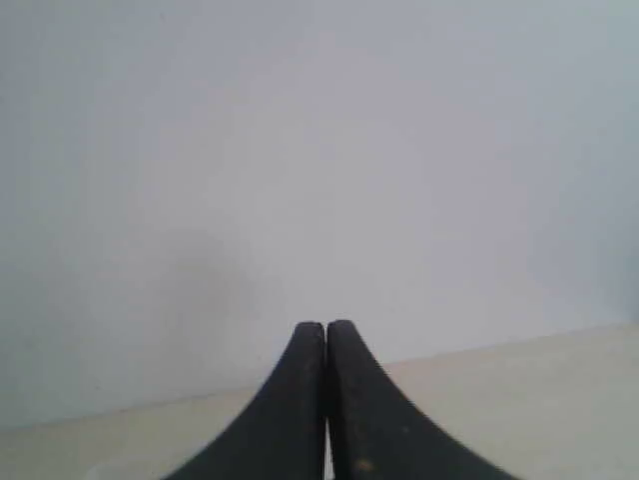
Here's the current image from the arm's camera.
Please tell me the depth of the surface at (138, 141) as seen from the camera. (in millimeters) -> 596
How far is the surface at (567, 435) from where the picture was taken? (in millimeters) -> 469
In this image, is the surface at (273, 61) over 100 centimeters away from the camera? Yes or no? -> no
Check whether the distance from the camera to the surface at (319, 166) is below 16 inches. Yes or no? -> no
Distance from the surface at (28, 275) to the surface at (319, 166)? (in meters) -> 0.395
